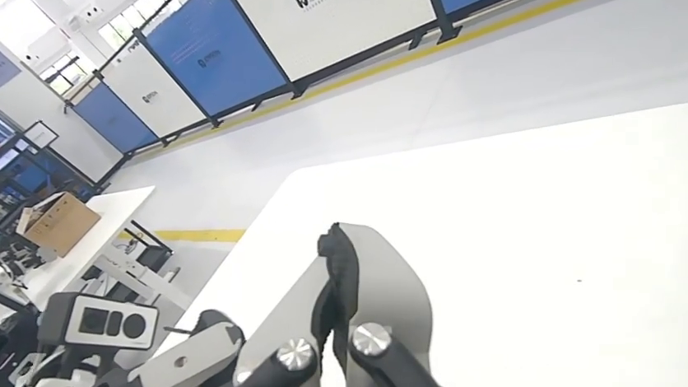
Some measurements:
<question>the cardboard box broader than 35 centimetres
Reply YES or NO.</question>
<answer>NO.</answer>
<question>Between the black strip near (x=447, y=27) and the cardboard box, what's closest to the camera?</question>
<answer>The cardboard box.</answer>
